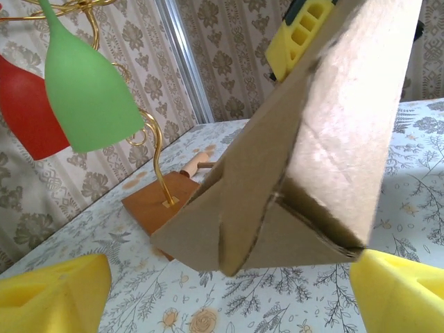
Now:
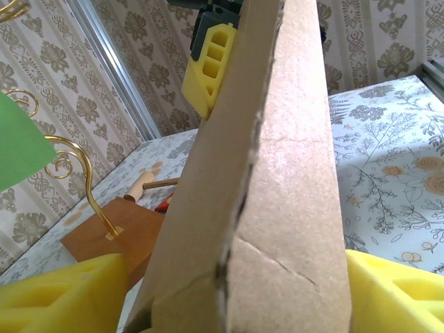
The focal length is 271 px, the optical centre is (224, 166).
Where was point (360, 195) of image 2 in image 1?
[416, 204]
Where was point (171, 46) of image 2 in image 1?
[239, 36]
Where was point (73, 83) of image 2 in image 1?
[145, 62]
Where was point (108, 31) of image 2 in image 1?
[182, 16]
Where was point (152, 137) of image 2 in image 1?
[206, 121]
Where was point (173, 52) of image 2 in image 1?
[240, 42]
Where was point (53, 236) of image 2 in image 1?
[114, 196]
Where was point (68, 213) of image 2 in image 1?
[126, 179]
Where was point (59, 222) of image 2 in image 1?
[118, 185]
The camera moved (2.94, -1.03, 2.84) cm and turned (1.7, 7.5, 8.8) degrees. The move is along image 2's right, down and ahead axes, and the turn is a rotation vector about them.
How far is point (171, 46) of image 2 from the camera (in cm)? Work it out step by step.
Same point in image 1: (239, 36)
Lens distortion: small
Corrected for the turn = (239, 36) rotated by (-1.7, -7.5, -8.8) degrees = (184, 47)
Shift in x = 184 - 171 = 13 px
Pixels from centre = 184 - 224 = -40 px
Depth = (focal length · move right - pixels from centre · move ahead) / shift = (271 · 2.94 - (-40) · 2.84) / 13 = (796.74 - (-113.6)) / 13 = 910.34 / 13 = 70.0 cm
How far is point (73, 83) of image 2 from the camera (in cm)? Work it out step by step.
Same point in image 1: (145, 62)
Lens distortion: small
Corrected for the turn = (145, 62) rotated by (-1.7, -7.5, -8.8) degrees = (91, 83)
Shift in x = 91 - 73 = 18 px
Pixels from centre = 91 - 224 = -133 px
Depth = (focal length · move right - pixels from centre · move ahead) / shift = (271 · 2.94 - (-133) · 2.84) / 18 = (796.74 - (-377.72)) / 18 = 1174.46 / 18 = 65.2 cm
